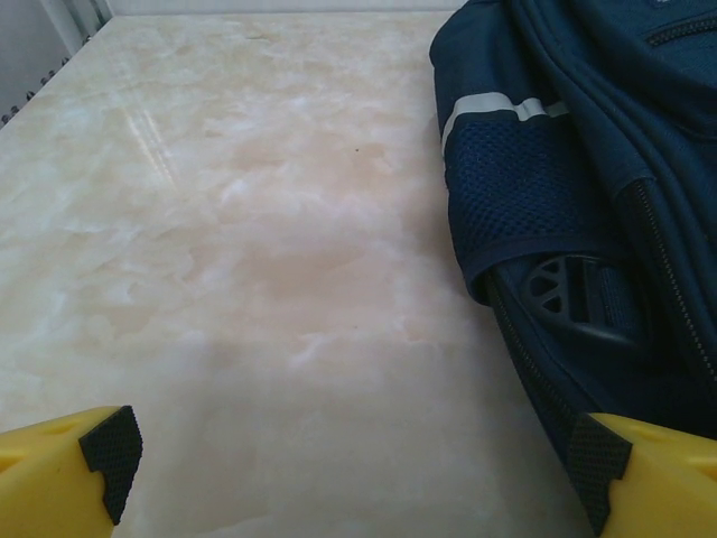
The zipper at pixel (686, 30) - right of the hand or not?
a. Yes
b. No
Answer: a
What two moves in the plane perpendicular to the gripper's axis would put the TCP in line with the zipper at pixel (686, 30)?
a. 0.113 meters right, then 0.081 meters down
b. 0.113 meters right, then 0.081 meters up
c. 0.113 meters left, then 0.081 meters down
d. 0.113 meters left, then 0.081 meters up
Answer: b
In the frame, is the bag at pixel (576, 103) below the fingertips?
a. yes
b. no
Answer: b
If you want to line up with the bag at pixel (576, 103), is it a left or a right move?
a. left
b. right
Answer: b
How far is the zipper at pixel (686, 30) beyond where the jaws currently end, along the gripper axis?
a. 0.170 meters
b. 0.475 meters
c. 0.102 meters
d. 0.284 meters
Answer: c
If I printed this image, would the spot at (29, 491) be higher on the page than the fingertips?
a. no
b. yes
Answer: a
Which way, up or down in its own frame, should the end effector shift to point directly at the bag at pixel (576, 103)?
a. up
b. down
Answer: a
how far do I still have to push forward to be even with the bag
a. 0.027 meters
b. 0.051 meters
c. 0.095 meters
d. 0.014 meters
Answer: c
